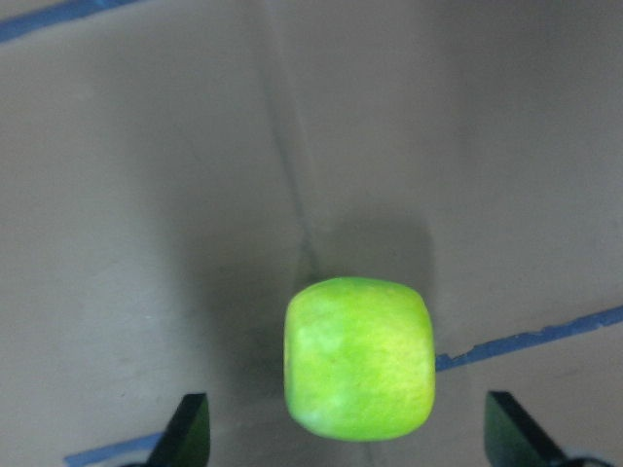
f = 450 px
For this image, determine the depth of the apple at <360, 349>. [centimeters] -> Around 19.9 centimeters.
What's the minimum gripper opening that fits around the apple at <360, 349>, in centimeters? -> Around 6.9 centimeters.
